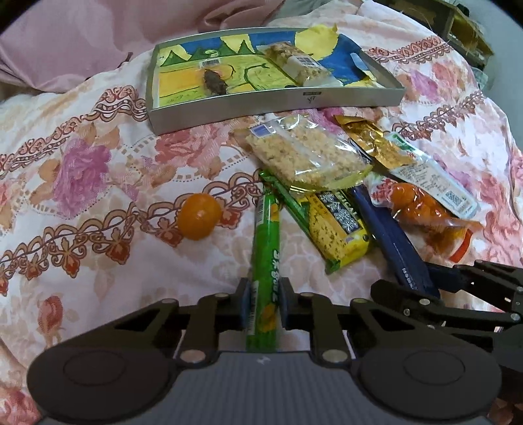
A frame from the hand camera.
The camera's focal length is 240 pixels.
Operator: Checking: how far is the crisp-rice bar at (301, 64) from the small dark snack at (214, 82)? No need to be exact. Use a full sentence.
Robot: The crisp-rice bar at (301, 64) and the small dark snack at (214, 82) are 12 centimetres apart.
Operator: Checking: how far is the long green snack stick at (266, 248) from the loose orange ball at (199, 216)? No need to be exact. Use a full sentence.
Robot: The long green snack stick at (266, 248) and the loose orange ball at (199, 216) are 5 centimetres apart.
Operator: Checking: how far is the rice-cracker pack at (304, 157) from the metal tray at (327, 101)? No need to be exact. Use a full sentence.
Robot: The rice-cracker pack at (304, 157) and the metal tray at (327, 101) are 13 centimetres apart.
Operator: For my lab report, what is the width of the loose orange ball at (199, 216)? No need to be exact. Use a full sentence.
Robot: Edge to edge, the loose orange ball at (199, 216) spans 3 centimetres.
